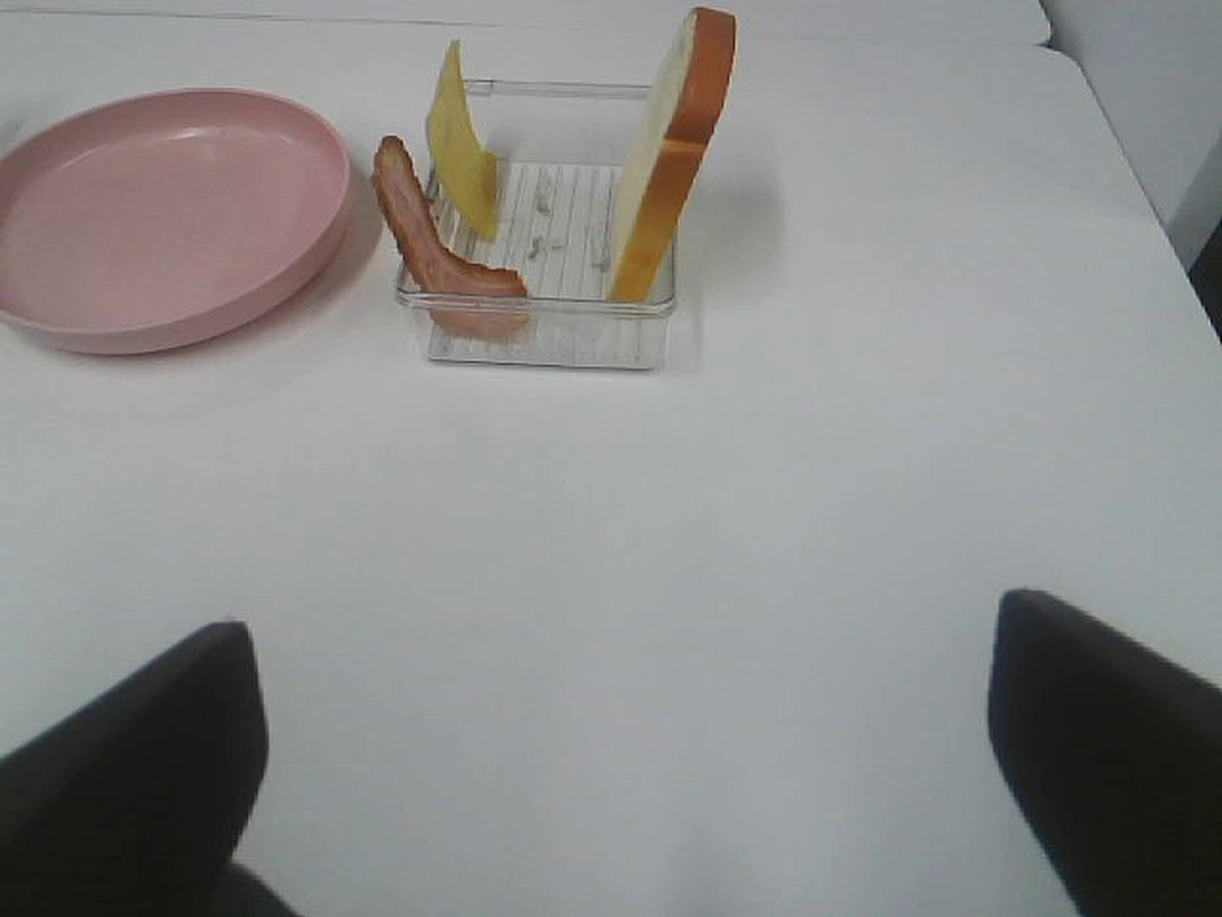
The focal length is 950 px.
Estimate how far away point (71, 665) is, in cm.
37.6
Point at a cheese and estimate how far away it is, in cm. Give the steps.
Position in the image: (459, 144)
Endpoints: (437, 80), (491, 241)
Size in the image = √((491 - 437)² + (241 - 80)²) = 170 px
Actual size ≈ 8.9 cm
Distance from the camera = focal length × actual size / size in the image = 950 × 8.9 / 170 = 49.7 cm
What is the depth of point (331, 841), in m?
0.335
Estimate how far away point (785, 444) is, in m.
0.449
